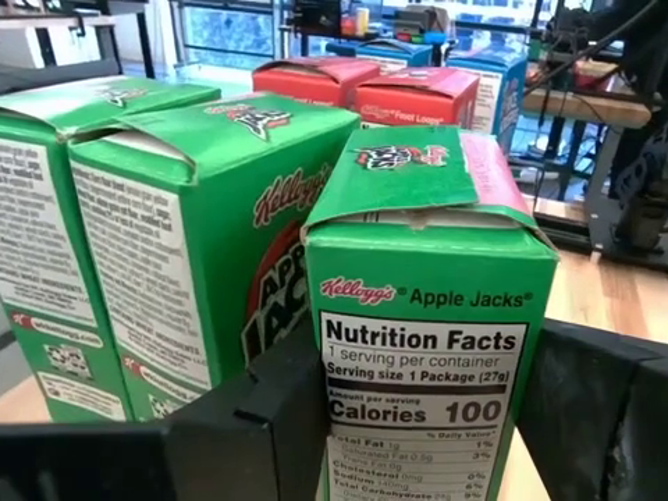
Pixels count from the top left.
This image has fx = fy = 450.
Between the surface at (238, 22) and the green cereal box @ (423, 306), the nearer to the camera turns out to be the green cereal box @ (423, 306).
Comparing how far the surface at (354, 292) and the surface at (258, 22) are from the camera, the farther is the surface at (258, 22).
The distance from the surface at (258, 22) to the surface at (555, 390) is five hundred one centimetres.
